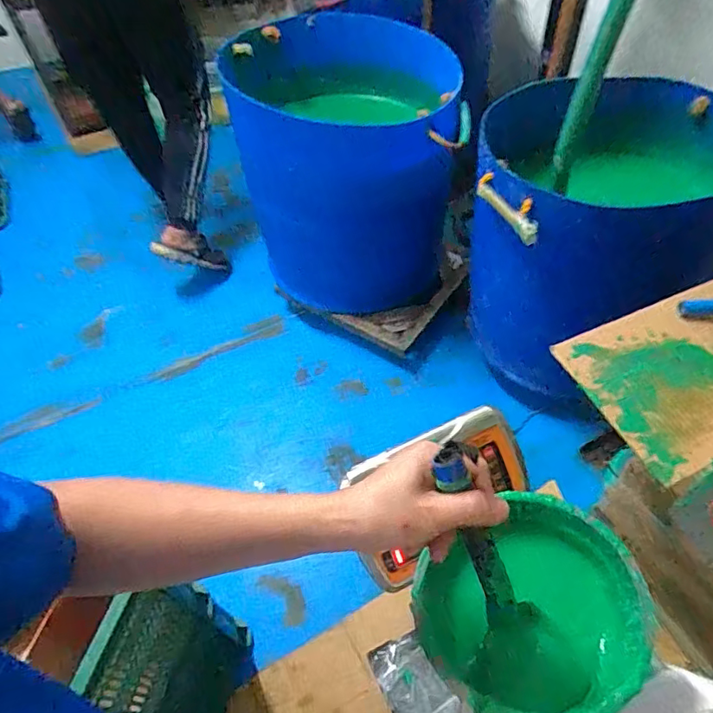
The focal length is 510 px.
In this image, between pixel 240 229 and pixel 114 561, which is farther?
pixel 240 229

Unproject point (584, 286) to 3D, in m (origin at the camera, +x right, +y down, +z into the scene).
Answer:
(0.566, -0.171, 1.226)

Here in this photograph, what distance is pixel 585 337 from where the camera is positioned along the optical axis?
0.666 m

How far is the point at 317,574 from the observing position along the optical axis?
1221mm

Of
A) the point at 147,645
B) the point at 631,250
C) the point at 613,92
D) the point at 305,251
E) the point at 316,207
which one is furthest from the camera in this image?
the point at 305,251

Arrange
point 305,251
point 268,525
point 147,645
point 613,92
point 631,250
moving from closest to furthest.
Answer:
point 268,525
point 147,645
point 631,250
point 613,92
point 305,251

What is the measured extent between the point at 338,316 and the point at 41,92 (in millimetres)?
1808

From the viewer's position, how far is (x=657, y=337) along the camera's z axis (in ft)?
2.168

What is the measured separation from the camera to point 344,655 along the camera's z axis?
1.106 m

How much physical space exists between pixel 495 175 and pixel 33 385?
156.8cm

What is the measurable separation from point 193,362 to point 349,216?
0.677 metres

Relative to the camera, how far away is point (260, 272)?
1960 mm

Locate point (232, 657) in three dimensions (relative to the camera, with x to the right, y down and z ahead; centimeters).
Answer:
(-24.2, 59.5, 101.4)

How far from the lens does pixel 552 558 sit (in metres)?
0.445

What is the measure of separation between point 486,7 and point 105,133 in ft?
5.775

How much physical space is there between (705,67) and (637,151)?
653mm

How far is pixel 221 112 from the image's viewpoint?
5.312 feet

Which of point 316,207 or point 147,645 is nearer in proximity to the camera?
point 147,645

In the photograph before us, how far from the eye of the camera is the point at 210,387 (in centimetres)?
169.1

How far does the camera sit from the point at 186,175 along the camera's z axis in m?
1.919

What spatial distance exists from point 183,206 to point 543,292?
1362 mm

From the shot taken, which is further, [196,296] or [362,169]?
[196,296]

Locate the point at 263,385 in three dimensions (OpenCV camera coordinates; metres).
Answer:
(-0.289, 0.097, 1.672)
